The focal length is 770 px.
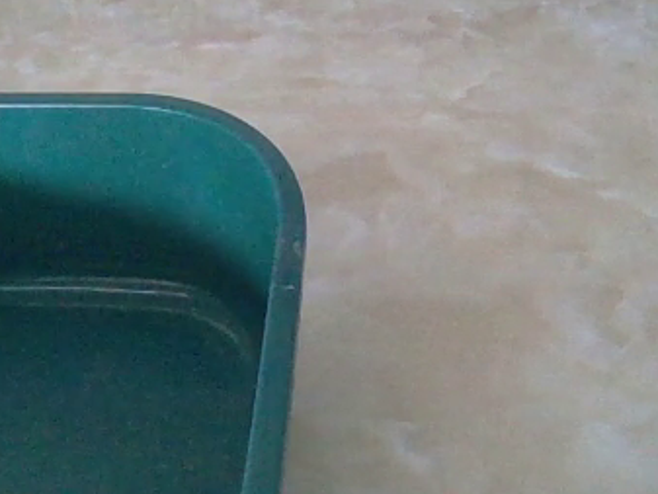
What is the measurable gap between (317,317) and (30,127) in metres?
0.09

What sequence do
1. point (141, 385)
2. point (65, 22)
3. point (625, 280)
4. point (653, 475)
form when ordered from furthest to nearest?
point (65, 22) > point (625, 280) > point (141, 385) > point (653, 475)

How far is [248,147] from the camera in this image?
176mm

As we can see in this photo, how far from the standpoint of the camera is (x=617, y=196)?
253mm

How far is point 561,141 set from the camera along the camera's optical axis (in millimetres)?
274

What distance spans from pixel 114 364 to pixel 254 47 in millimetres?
167

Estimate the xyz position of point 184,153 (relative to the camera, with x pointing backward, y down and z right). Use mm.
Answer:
(-192, -23, -36)

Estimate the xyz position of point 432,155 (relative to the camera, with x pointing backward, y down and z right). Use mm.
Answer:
(-272, -33, 37)

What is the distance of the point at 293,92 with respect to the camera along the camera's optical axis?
30.3 cm

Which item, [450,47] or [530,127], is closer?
[530,127]

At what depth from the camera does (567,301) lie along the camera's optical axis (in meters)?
0.22

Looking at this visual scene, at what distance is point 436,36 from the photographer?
0.33m

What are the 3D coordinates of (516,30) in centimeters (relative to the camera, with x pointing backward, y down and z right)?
(-32.8, -9.3, 8.0)

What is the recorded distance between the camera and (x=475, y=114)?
287 millimetres

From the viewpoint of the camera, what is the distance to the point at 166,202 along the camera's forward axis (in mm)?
205

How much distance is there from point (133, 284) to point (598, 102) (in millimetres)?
184

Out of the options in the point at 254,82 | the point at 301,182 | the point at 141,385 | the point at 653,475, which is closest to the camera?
the point at 653,475

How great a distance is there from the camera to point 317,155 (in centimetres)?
27.5

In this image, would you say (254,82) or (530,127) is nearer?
(530,127)

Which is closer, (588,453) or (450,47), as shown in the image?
(588,453)

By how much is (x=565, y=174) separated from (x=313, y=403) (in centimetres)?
12.3

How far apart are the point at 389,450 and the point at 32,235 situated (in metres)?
0.12

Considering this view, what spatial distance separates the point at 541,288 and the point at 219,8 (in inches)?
8.16
